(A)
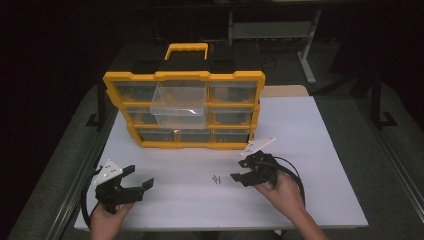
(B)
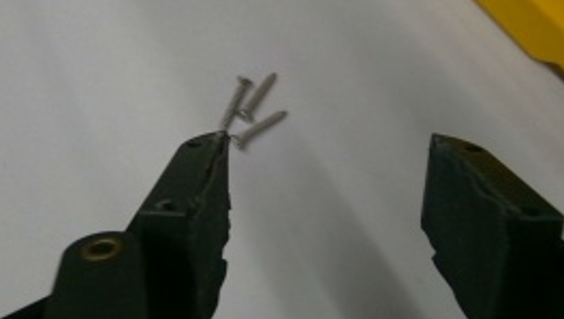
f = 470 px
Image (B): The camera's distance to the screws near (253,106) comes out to 7.5 in.
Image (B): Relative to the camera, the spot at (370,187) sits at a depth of 6.8 in.
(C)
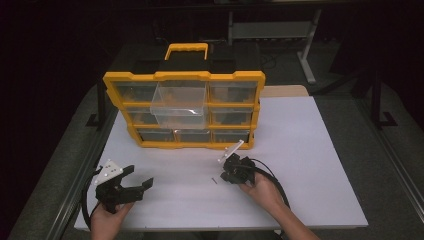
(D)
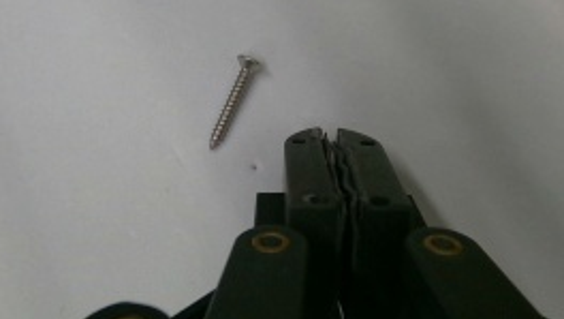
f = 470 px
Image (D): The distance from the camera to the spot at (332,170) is 3.5 in.
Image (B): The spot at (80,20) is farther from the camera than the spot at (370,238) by 2.0 in.
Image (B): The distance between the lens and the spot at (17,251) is 7.0 in.
